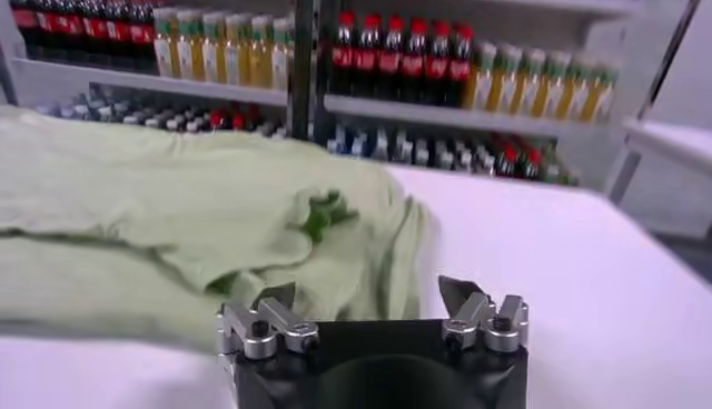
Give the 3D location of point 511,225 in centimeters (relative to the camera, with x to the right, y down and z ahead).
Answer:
(15.0, 1.6, 36.5)

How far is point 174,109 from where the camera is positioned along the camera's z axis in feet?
4.509

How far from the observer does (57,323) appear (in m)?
0.205

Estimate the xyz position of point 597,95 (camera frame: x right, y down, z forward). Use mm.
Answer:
(709, -339, 1090)

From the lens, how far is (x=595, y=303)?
27.0 cm

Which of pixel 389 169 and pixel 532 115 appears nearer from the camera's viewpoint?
pixel 389 169

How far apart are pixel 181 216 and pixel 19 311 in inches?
4.84

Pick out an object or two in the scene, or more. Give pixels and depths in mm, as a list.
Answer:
- shirt (168, 200): 329 mm

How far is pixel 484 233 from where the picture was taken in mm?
344

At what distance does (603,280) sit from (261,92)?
1069 millimetres

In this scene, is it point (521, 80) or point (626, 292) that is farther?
point (521, 80)

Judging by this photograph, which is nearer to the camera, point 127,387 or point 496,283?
point 127,387

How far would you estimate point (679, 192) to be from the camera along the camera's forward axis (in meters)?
1.834

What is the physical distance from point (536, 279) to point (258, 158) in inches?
12.01

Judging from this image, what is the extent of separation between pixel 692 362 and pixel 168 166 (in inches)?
17.97

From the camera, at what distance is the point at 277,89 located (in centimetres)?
114.3

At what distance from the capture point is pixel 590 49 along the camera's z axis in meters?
1.327

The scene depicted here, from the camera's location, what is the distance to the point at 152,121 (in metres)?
1.226
